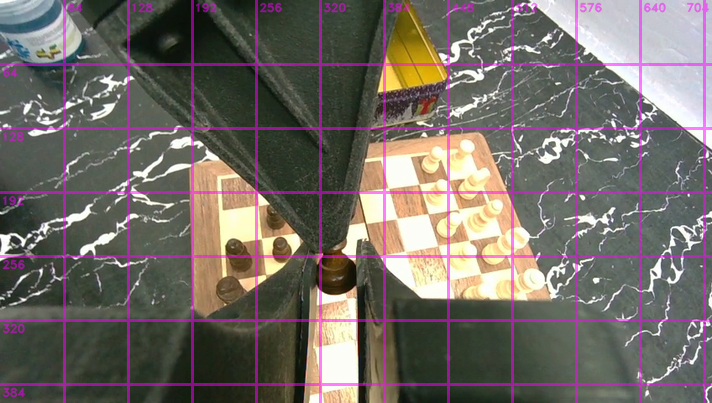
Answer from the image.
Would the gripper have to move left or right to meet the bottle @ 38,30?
Left

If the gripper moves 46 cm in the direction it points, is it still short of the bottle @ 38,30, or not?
Nope

